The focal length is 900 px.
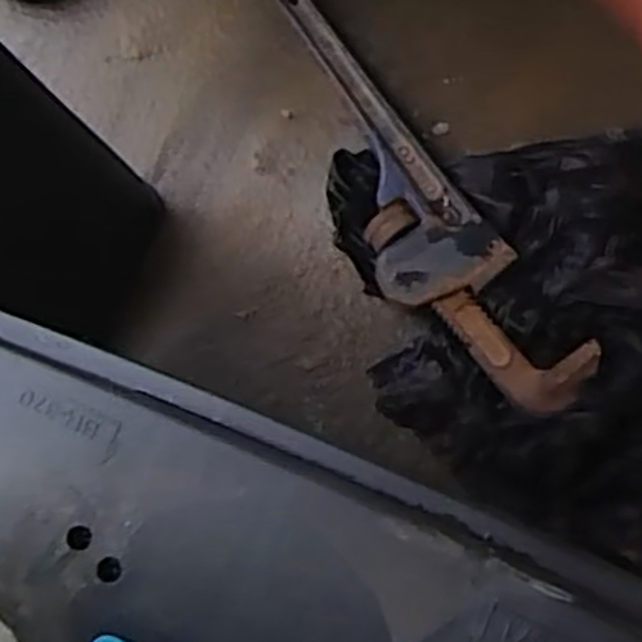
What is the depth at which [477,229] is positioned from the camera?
42.7 centimetres

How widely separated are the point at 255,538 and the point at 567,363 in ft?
0.756

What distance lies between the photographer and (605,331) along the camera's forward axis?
0.416 meters

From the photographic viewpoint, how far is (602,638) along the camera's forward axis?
0.199 metres

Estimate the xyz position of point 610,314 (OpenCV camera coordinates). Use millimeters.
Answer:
(136, -3, 416)

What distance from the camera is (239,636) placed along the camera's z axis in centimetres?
21.2

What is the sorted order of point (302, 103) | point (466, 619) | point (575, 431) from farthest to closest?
point (302, 103) > point (575, 431) > point (466, 619)

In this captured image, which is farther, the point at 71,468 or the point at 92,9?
the point at 92,9

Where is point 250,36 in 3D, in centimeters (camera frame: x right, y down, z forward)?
(-3.8, -15.4, 48.7)

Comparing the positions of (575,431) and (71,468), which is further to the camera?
(575,431)

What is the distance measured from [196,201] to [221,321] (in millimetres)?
65

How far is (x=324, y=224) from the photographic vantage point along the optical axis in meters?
0.463

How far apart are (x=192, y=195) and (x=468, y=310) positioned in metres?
0.157

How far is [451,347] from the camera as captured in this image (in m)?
0.423

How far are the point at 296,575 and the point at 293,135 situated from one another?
0.306 metres

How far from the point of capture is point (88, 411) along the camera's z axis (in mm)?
222

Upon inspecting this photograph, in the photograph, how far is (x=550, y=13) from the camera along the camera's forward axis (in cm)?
49.1

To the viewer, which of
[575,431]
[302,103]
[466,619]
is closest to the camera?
[466,619]

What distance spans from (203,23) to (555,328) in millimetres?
251

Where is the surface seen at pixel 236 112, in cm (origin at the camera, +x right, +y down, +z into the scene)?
(-4.5, -11.1, 47.9)

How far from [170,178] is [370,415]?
0.163 meters

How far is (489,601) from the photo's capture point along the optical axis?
0.203m
